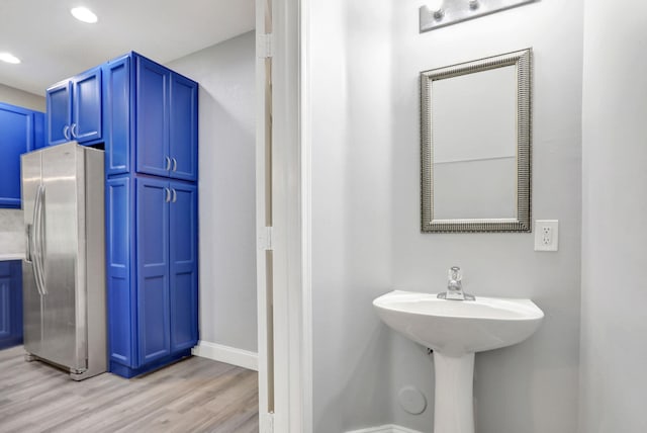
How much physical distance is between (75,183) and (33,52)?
1487mm

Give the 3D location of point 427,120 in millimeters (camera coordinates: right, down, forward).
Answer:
(513, -473, 1632)

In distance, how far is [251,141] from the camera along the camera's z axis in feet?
8.74

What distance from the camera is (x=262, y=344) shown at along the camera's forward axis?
1485 mm

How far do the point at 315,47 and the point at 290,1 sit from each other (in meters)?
0.20

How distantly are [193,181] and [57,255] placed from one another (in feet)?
3.72

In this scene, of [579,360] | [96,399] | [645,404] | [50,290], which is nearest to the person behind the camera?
[645,404]

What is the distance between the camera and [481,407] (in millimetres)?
1503

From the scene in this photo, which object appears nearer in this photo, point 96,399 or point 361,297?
point 361,297

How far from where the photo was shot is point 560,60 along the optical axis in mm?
1389

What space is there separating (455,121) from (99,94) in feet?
8.61

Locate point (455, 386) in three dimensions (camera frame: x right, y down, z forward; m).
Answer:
(0.54, 0.70, 1.35)

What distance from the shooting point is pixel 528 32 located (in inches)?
56.8

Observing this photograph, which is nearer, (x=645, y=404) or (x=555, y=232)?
(x=645, y=404)

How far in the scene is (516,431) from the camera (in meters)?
1.44

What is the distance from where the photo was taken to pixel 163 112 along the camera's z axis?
263 centimetres

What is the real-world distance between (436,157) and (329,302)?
0.87 metres

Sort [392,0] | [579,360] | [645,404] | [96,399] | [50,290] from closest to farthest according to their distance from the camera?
[645,404]
[579,360]
[392,0]
[96,399]
[50,290]

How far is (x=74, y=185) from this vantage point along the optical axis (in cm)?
240

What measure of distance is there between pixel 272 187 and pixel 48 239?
7.28 ft

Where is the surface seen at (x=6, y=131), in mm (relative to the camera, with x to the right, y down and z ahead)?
(-3079, -830, 3205)

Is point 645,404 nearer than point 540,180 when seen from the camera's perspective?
Yes

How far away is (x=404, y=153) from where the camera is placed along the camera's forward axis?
5.56 feet
